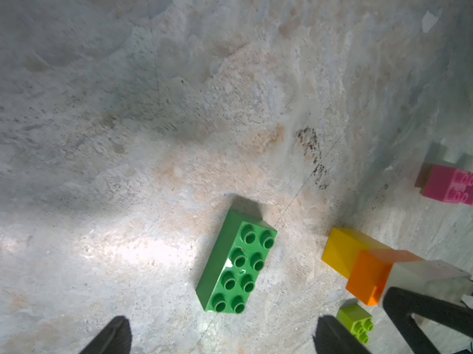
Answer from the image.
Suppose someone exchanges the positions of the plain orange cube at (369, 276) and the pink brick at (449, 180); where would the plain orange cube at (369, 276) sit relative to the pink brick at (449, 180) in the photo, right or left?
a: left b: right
b
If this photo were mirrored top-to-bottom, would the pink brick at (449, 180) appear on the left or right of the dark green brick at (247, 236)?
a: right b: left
a
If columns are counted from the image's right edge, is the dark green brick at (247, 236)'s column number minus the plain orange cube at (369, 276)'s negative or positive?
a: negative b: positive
b
